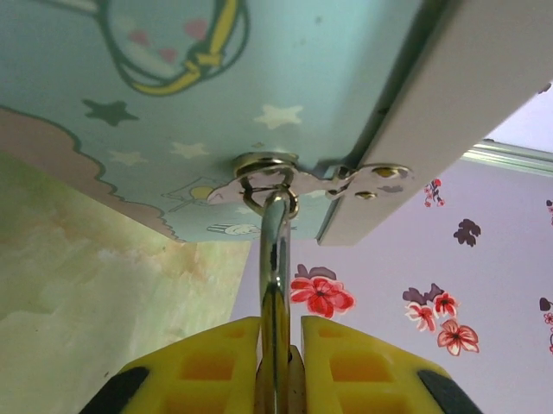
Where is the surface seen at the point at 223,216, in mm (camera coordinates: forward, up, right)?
(97, -3, -15)

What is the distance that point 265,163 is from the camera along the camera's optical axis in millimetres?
64

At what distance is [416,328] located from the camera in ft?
1.906

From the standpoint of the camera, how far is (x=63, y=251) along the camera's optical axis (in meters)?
0.119

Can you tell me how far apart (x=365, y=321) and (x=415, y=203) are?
257 millimetres

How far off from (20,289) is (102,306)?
0.171 feet

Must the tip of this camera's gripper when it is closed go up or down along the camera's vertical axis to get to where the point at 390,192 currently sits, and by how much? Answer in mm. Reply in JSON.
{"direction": "up", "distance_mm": 33}

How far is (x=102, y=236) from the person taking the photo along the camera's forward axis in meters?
0.141

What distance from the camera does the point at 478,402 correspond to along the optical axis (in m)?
0.536

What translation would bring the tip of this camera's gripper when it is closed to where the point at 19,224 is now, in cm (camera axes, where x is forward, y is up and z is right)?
(0.3, 2.5, -7.6)

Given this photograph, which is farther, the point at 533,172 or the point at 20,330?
the point at 533,172

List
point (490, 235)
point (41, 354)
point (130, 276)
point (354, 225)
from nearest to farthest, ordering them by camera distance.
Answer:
point (354, 225), point (41, 354), point (130, 276), point (490, 235)

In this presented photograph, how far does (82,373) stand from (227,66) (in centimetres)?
15.9

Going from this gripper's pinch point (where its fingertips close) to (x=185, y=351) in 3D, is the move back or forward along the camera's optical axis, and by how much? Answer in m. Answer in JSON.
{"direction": "back", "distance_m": 0.024}

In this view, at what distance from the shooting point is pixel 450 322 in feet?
1.923

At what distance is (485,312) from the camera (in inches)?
23.35

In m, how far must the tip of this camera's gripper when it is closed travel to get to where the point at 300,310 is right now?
0.521

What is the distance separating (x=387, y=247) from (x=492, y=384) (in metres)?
0.272

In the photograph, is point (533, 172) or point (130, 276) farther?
point (533, 172)

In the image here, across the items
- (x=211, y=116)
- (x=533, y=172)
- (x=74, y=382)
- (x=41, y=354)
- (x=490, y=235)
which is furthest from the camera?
(x=533, y=172)

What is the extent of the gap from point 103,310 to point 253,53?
15.0 centimetres

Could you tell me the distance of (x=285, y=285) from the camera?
64 mm

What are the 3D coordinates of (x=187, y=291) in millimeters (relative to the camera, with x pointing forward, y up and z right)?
(273, -68, -71)

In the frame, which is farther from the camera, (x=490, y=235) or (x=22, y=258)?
(x=490, y=235)

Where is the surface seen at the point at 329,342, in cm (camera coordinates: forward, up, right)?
(7.4, -3.0, 1.2)

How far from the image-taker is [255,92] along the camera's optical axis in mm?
49

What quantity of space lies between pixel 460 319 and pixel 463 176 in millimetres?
293
